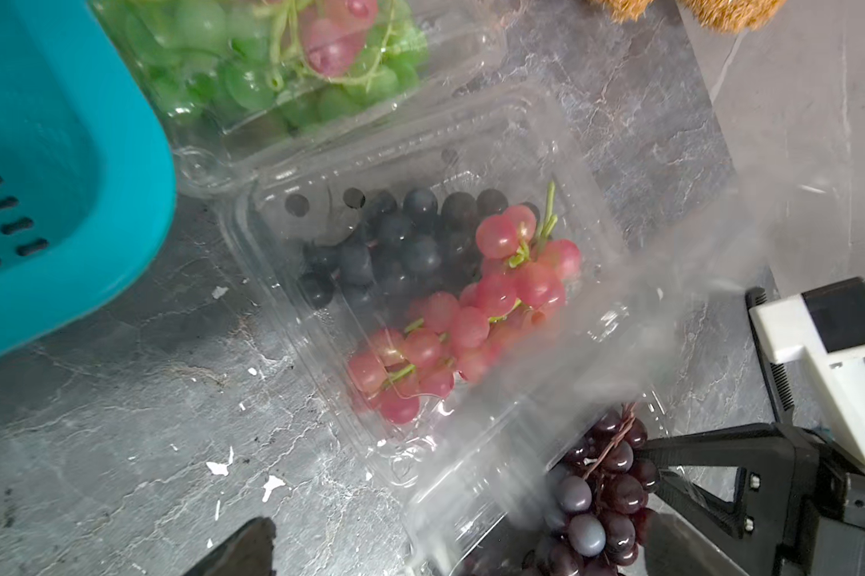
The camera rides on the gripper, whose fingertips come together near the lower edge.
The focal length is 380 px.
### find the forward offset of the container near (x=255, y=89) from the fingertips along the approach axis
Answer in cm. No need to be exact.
12 centimetres.

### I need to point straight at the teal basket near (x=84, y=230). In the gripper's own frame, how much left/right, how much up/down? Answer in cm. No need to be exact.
Left 8 centimetres, up 7 centimetres.

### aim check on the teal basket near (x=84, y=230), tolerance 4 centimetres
No.

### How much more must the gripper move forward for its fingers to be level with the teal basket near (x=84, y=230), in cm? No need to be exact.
2 centimetres.

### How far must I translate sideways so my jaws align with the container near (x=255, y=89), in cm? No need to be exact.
Left 8 centimetres.

